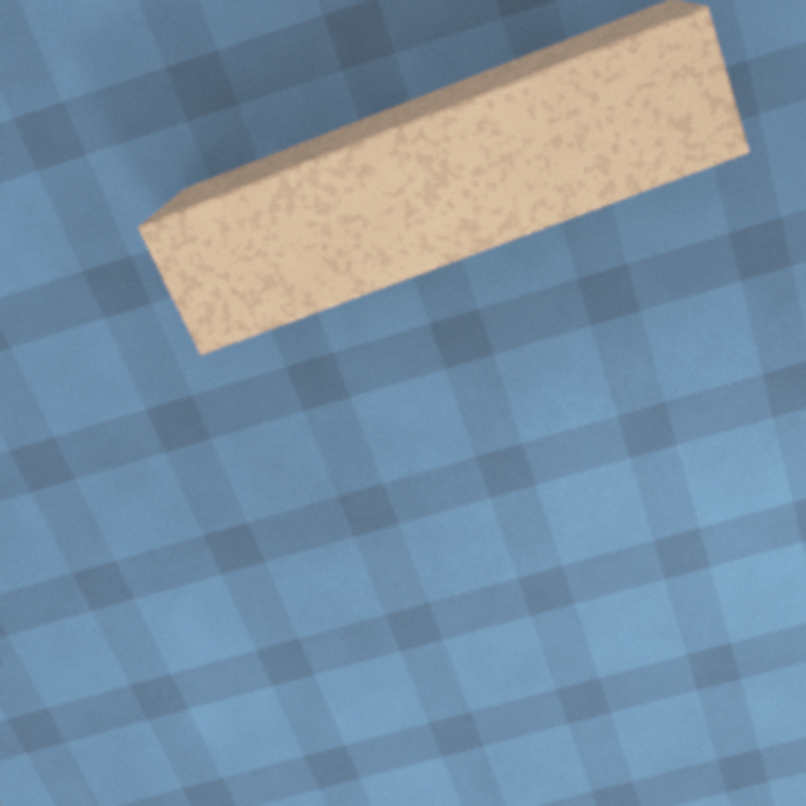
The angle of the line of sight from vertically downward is 22 deg.
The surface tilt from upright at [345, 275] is 90 deg.
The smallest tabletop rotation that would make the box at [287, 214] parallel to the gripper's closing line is 20 deg.
